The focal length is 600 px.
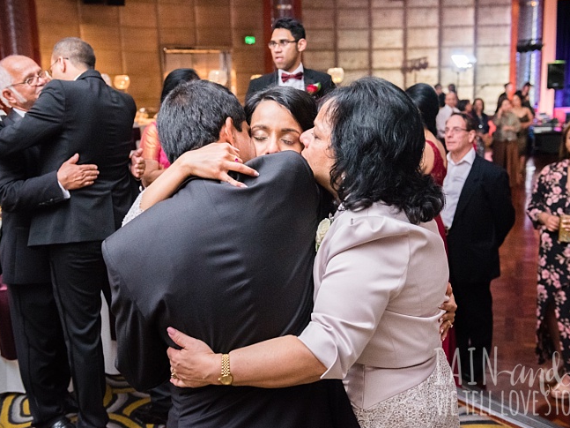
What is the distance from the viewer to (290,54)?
3.29 m

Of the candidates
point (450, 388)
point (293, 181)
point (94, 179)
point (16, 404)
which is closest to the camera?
point (293, 181)

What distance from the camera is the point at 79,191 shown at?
2.57 metres

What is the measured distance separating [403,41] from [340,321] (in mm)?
14121

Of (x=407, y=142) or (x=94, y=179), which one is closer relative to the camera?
(x=407, y=142)

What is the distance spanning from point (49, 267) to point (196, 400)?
1.66 metres

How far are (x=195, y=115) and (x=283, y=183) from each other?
32 cm

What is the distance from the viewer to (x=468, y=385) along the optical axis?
335 centimetres

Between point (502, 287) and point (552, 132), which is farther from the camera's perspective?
point (552, 132)

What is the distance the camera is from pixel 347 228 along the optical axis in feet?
3.95

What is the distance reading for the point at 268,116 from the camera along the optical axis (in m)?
1.88

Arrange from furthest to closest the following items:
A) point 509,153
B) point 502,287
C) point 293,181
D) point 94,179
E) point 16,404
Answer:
point 509,153, point 502,287, point 16,404, point 94,179, point 293,181

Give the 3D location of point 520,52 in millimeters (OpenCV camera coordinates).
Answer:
(5399, -3700, 13821)

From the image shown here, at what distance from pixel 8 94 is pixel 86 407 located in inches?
56.3

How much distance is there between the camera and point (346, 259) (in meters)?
1.19

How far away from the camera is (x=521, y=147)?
9.71 metres

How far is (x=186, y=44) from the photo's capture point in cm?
1279

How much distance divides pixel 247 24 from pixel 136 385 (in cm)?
1276

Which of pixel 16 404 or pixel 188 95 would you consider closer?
pixel 188 95

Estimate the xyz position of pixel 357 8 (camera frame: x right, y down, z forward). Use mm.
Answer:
(1687, -4794, 14058)

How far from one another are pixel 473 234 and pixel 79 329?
2.02m

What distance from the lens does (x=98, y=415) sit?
2771 mm

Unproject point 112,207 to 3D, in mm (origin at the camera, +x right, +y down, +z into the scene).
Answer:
(-762, -27, 2671)
